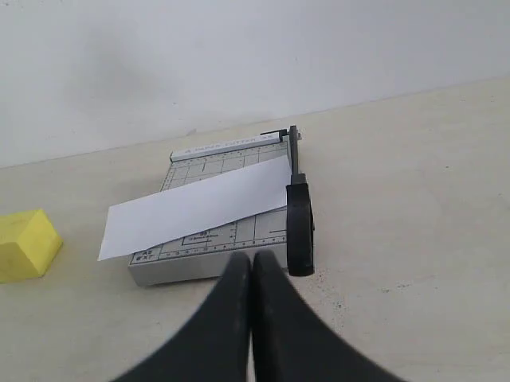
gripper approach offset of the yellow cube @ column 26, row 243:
0.311 m.
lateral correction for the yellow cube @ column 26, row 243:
Left.
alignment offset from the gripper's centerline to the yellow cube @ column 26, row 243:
Left: 0.264 m and down: 0.168 m.
